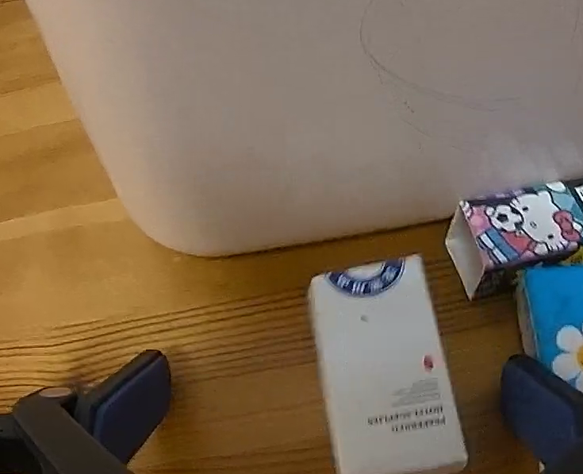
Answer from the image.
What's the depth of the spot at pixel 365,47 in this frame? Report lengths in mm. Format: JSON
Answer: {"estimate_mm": 113}
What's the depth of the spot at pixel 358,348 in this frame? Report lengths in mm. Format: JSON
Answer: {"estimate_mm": 150}
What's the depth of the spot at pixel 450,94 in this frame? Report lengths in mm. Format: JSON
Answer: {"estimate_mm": 129}
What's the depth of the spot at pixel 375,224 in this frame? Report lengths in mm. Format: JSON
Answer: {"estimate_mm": 174}
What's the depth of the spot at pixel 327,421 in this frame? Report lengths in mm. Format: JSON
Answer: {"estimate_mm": 141}
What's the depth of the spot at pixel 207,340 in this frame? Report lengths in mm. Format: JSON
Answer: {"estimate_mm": 169}
